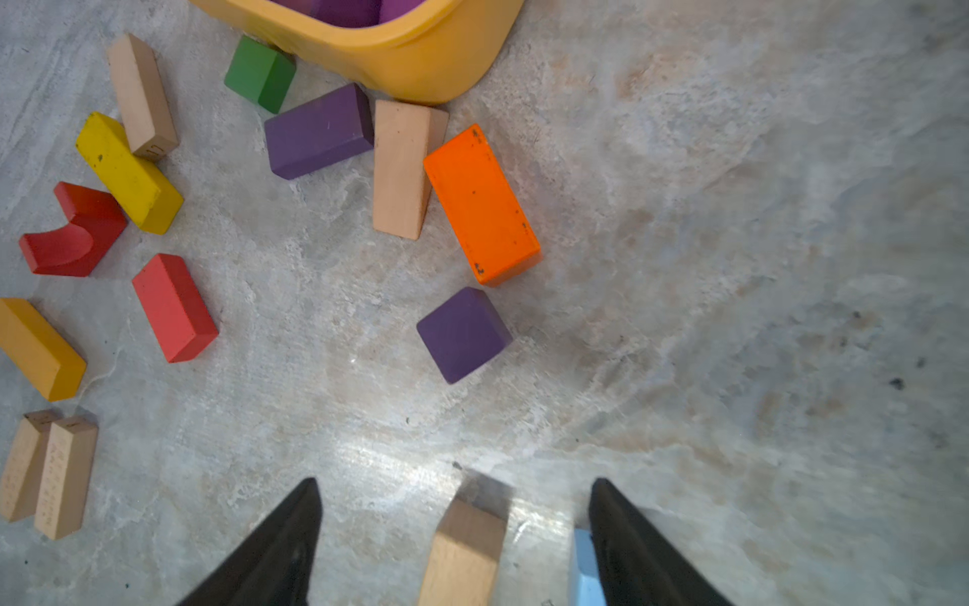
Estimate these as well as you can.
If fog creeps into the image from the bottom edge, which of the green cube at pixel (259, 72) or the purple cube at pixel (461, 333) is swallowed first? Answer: the purple cube
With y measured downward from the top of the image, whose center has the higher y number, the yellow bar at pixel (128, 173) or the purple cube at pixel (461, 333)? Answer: the purple cube
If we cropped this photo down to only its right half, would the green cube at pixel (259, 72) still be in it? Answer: no
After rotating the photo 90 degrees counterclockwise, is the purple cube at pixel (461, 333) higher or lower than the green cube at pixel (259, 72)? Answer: higher
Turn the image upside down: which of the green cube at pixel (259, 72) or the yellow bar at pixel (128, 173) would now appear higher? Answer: the yellow bar
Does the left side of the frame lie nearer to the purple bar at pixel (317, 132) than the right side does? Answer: yes
